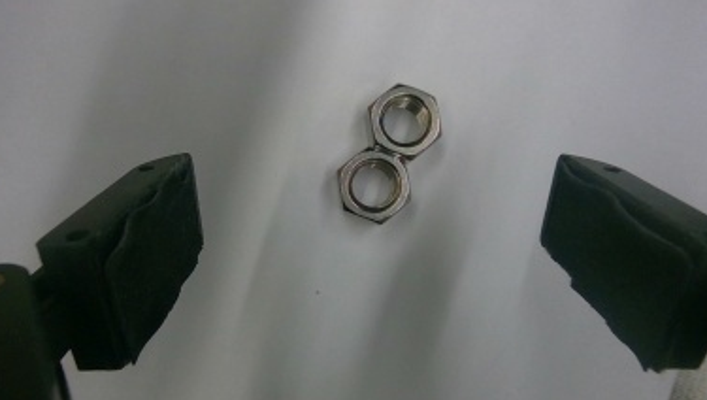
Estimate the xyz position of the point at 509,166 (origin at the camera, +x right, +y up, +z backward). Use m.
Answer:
(0.053, 0.011, -0.140)

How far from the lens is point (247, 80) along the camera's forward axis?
135 millimetres

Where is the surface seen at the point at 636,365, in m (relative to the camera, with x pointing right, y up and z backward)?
(0.097, -0.057, -0.142)

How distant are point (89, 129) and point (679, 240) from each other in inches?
6.14

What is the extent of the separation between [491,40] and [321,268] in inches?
3.82

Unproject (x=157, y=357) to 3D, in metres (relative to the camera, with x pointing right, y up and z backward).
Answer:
(-0.064, -0.051, -0.131)

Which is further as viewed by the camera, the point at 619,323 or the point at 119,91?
the point at 119,91

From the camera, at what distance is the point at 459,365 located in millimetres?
138

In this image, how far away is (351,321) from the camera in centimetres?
13.6

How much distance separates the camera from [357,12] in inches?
5.43

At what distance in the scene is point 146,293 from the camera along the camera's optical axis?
0.07m

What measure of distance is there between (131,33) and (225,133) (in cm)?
4.6

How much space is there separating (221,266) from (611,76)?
14.8cm

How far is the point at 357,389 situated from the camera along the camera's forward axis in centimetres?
13.6

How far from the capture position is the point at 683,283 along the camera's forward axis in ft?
0.21

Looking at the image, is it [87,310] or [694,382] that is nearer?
[87,310]

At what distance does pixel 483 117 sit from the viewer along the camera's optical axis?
140mm

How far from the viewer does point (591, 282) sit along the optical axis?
0.274 ft

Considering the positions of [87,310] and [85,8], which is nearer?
[87,310]

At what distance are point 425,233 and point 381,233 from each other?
0.048ft

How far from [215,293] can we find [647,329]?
114 millimetres
